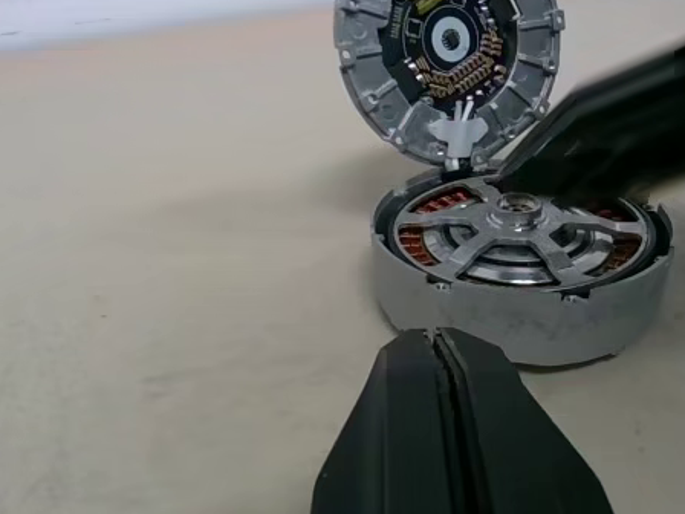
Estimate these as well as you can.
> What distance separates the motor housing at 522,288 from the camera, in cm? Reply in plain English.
Maybe 16.1 cm.
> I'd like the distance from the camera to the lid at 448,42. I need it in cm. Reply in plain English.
Estimated at 23.3 cm.
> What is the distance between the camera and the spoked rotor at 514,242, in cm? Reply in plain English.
It's about 18.6 cm away.
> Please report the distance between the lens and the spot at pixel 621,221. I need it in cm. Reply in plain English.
Around 19.4 cm.
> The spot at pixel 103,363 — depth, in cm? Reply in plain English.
It's about 19.4 cm away.
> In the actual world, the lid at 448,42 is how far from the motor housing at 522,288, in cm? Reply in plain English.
Estimated: 11.6 cm.
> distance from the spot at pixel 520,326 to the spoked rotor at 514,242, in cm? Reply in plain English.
approx 3.3 cm
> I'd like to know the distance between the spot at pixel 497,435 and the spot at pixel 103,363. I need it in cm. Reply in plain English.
I'd say 15.9 cm.
